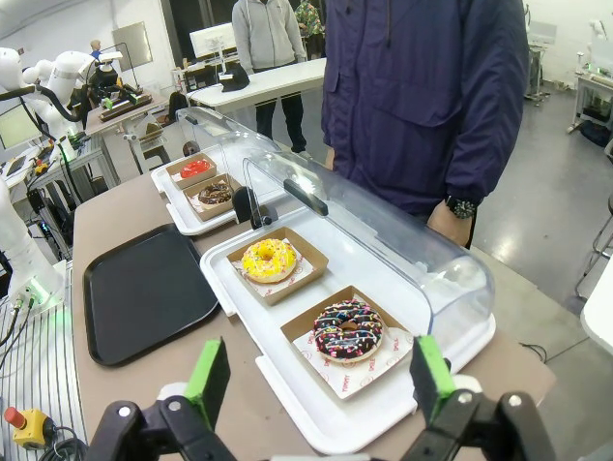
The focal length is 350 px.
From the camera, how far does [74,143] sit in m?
1.865

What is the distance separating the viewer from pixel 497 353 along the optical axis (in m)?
0.409

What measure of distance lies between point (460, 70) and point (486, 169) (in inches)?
6.77

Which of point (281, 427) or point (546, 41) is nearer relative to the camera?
point (281, 427)

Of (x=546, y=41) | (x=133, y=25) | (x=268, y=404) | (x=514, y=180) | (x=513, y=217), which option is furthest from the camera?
(x=133, y=25)

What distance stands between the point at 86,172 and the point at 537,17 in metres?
5.554

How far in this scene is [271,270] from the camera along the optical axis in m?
0.567

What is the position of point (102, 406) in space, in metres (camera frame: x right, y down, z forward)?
(-0.311, 0.265, 0.417)

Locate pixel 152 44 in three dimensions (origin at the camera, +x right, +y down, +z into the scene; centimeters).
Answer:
(-240.2, -291.8, 453.7)

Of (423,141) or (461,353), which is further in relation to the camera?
(423,141)

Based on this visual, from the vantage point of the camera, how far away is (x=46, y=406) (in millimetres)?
549

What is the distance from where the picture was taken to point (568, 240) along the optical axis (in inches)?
63.62

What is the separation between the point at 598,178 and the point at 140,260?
303.9 centimetres

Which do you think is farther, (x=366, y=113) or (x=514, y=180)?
(x=514, y=180)

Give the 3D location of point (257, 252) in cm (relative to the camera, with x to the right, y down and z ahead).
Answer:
(-8.5, 3.8, 60.5)

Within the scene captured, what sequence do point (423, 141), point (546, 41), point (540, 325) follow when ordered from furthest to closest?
point (546, 41) → point (540, 325) → point (423, 141)

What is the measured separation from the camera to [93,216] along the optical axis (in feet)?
2.991

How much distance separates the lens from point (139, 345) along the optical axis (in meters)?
0.512

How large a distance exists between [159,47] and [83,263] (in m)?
5.194

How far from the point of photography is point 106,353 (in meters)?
0.502

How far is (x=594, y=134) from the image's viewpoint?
2484 mm

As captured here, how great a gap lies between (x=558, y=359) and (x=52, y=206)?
3.142 m

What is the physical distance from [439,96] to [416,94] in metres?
0.046
